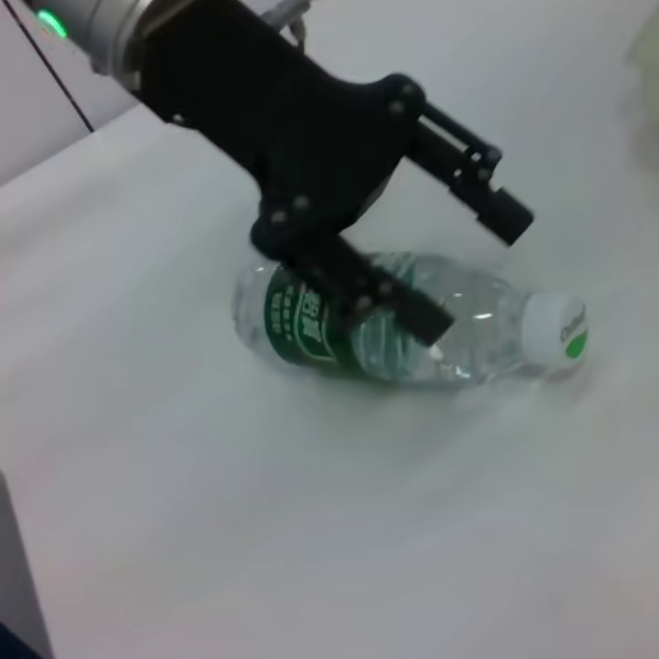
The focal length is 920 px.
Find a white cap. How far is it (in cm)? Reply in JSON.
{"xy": [554, 317], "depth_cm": 37.5}
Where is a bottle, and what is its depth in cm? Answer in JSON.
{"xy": [507, 331], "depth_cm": 38.7}
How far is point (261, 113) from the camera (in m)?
0.33
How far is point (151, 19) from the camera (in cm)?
32.5
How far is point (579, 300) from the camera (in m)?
0.39
